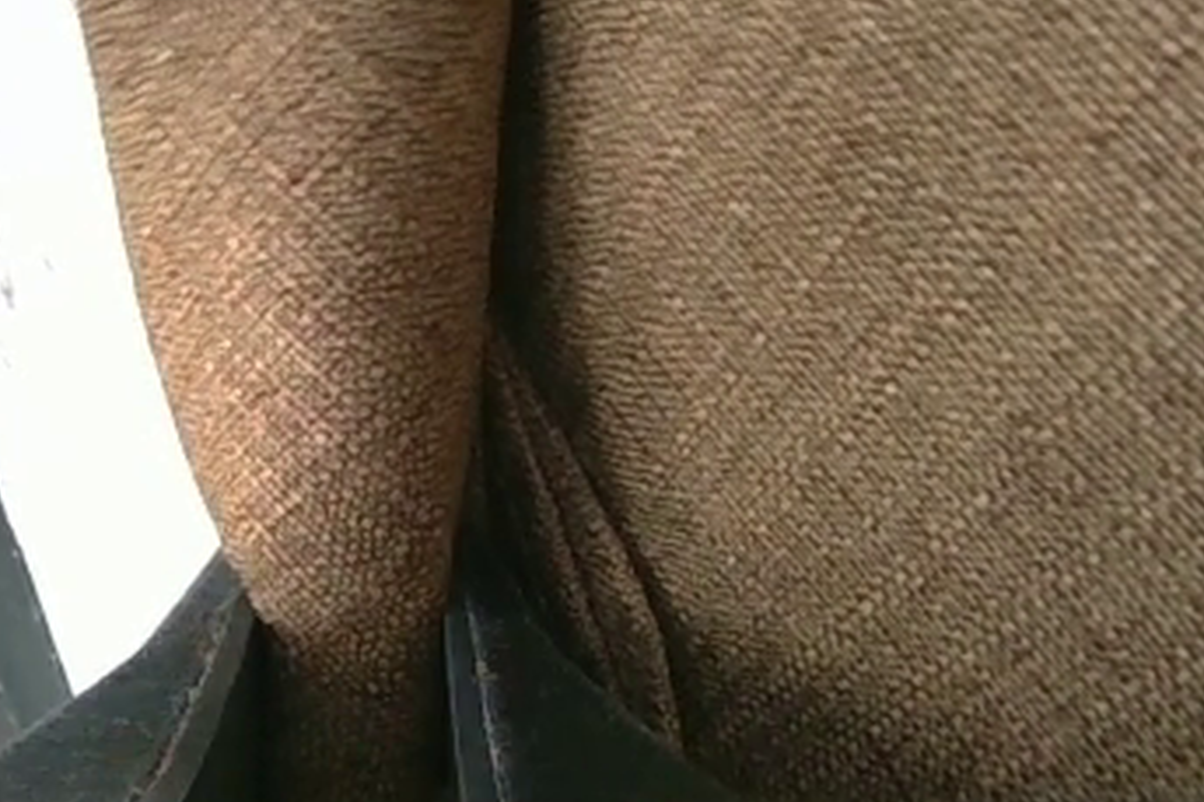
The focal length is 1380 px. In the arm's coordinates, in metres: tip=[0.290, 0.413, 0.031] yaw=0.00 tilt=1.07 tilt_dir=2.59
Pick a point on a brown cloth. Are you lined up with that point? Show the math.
Brown cloth: pixel (953, 257)
Where the gripper would land if lowered straight down: (460, 536)
Offset right in the picture: about 0.060 m
Offset up in the picture: about 0.048 m
Picture right, in the arm's axes = (cos(yaw), sin(yaw)) = (cos(0.00), sin(0.00)) = (1.000, 0.000)
Picture up, in the arm's axes = (-sin(yaw), cos(yaw)) = (0.000, 1.000)
Move = offset right * picture right + offset up * picture up = 0.060 * (1.000, 0.000) + 0.048 * (0.000, 1.000) = (0.060, 0.048) m
Target = tip + move = (0.290, 0.413) + (0.060, 0.048) = (0.350, 0.461) m
Distance to move = sqrt(0.060^2 + 0.048^2) = 0.077 m
Lined up (within 0.02 m)? 0.077 >= 0.02, so no
